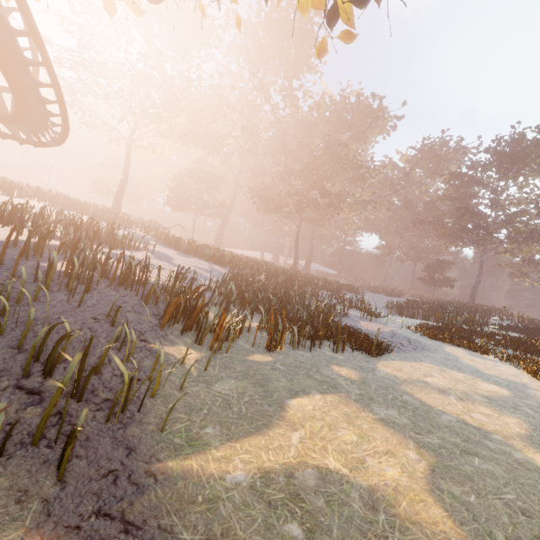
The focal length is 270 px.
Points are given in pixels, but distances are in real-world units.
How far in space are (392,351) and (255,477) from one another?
8.37 meters

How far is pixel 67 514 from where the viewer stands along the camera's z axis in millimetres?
2439

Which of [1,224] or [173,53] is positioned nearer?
[1,224]

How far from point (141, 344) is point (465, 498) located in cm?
612

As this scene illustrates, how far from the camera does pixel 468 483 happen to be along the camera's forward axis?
400 centimetres

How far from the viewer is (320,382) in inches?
265

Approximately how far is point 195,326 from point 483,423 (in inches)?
297

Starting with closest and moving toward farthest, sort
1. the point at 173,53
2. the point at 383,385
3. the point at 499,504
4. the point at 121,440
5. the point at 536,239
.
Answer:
the point at 121,440 → the point at 499,504 → the point at 383,385 → the point at 173,53 → the point at 536,239

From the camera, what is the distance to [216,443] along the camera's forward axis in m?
3.87

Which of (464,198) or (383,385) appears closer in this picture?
(383,385)

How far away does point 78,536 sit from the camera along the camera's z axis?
2.31 meters

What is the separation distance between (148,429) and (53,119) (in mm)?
90542

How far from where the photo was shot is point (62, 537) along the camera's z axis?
2.27 meters

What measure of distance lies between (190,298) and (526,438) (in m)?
8.38

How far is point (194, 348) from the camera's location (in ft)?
22.6

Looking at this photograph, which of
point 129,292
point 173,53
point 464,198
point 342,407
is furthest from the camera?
point 464,198

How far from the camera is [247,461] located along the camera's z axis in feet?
12.0

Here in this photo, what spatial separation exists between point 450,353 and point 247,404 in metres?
10.7

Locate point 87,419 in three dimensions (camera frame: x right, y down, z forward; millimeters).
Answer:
(-2385, 1955, 3525)

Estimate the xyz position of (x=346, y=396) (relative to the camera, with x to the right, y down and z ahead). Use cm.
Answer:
(176, 290, 621)

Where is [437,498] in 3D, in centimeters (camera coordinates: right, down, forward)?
(225, 306, 362)

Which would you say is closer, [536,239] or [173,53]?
[173,53]

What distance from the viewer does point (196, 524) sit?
269cm
